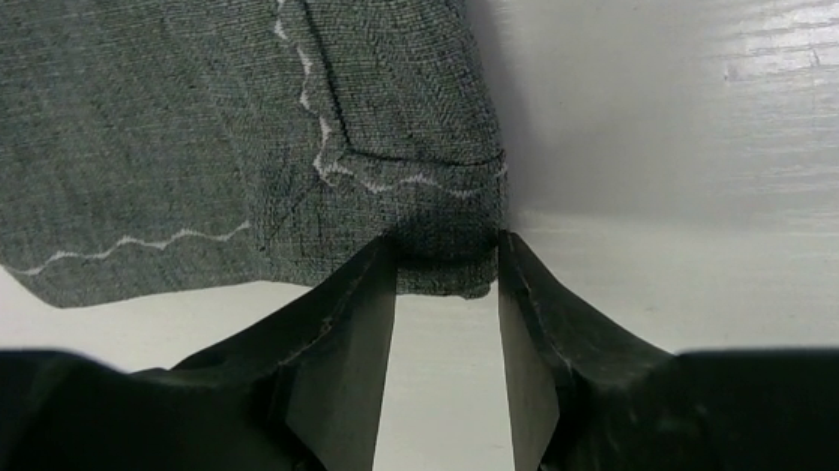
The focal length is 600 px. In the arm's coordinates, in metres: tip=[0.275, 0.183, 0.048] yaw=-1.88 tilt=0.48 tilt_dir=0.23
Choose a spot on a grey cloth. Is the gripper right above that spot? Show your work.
Grey cloth: at (234, 92)
Spot straight below the gripper: (455, 231)
Gap right in the picture ≈ -0.060 m
Gap up in the picture ≈ 0.033 m
Picture right, in the arm's axes = (cos(yaw), sin(yaw)) = (cos(-1.88), sin(-1.88)) = (-0.304, -0.953)
Picture up, in the arm's axes = (-sin(yaw), cos(yaw)) = (0.953, -0.304)
Move = gap right × picture right + gap up × picture up = -0.060 × (-0.304, -0.953) + 0.033 × (0.953, -0.304) = (0.050, 0.047) m
Goal = tip + move = (0.275, 0.183) + (0.050, 0.047) = (0.325, 0.230) m
Distance to move = √(0.050² + 0.047²) = 0.069 m
Lined up (within 0.02 m)? 0.069 ≥ 0.02, so no
